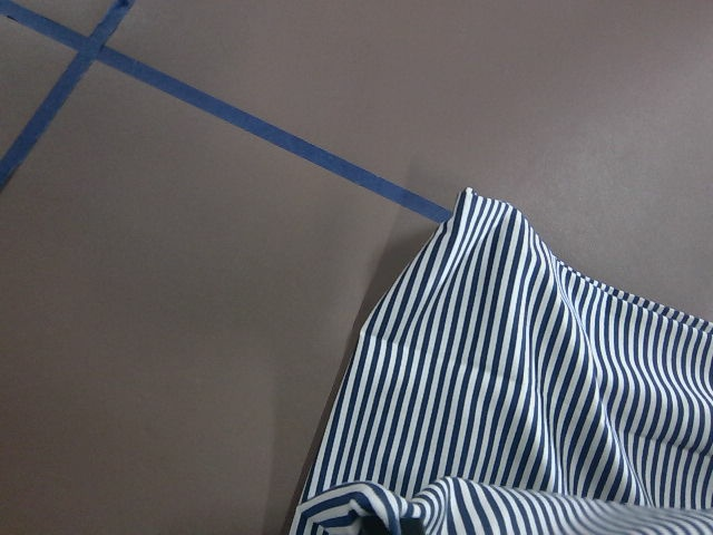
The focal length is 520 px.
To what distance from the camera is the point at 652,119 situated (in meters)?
0.32

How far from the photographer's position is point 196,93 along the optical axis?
27.6cm

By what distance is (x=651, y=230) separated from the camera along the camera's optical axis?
11.63 inches

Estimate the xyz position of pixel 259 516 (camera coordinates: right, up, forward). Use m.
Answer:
(-0.043, -0.108, 0.228)

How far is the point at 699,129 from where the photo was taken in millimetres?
320

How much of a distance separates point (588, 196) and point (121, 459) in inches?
10.81

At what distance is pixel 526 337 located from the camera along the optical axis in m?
0.26

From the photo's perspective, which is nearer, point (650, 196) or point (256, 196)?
point (256, 196)

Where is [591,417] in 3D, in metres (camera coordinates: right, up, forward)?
(0.114, -0.072, 0.253)

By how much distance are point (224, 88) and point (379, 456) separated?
205 mm

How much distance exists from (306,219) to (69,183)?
117 mm

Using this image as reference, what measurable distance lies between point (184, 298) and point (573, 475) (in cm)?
20.6

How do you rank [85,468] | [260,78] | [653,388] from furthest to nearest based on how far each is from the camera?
[260,78] → [653,388] → [85,468]

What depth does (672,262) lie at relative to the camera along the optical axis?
29.2 cm

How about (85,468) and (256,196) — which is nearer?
(85,468)

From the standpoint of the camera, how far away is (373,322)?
0.842 ft

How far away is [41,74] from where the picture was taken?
267 millimetres

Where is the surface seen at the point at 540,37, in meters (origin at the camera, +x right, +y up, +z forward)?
(0.114, 0.144, 0.320)

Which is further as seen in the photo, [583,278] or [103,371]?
[583,278]

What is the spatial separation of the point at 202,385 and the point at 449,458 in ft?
0.39

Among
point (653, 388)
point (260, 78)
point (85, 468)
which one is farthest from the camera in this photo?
point (260, 78)

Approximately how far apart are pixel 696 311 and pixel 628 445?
0.09m

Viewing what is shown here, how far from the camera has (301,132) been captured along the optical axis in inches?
11.02
